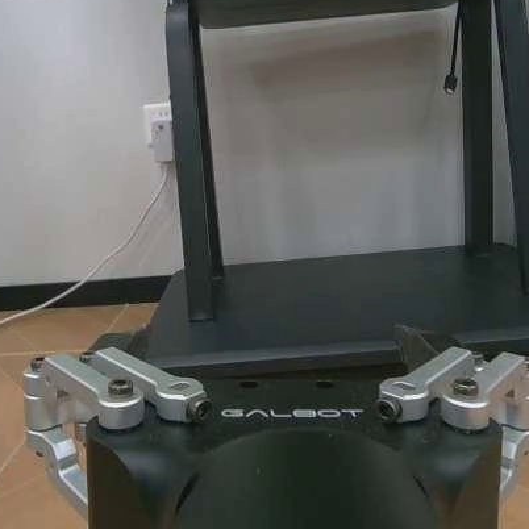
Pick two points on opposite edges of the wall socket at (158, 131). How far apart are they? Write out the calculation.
True size: about 12.6 cm
Edge pixels: (157, 103), (160, 162)
Apparent size = sqrt((160 - 157)^2 + (162 - 103)^2) = 59 px
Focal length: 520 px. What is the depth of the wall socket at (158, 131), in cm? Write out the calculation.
Depth = focal length * true size / apparent size = 520 * 12.6 / 59 = 111.1 cm
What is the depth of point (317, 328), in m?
0.751
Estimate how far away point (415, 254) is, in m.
1.044
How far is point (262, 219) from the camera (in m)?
1.123
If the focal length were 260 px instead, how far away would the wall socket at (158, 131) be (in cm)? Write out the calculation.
Depth = focal length * true size / apparent size = 260 * 12.6 / 59 = 55.5 cm
